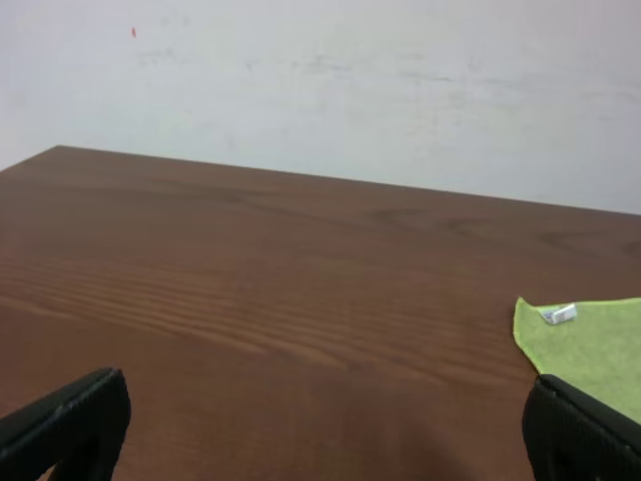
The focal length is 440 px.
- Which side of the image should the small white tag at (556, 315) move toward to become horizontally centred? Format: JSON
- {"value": "left"}
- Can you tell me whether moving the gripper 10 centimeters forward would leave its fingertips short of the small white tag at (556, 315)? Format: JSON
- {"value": true}
